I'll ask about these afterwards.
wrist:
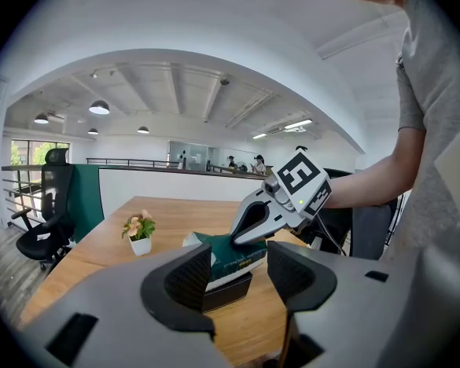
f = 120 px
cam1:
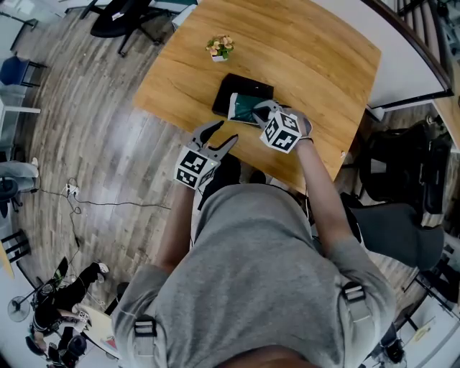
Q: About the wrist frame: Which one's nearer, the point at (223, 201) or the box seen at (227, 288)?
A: the box seen at (227, 288)
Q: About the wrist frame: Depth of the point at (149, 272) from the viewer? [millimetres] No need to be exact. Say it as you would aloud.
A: forty-four millimetres
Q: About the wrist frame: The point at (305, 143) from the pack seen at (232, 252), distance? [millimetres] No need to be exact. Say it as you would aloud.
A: five thousand three hundred fifty-three millimetres
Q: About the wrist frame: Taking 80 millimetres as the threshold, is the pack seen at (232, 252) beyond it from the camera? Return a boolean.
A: true
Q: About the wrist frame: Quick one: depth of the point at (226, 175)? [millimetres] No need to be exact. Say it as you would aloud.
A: one thousand eighty-eight millimetres
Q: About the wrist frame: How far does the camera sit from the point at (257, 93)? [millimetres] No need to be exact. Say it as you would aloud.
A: three thousand sixty-three millimetres
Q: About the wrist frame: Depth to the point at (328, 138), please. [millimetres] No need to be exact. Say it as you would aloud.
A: three thousand three hundred sixty-four millimetres
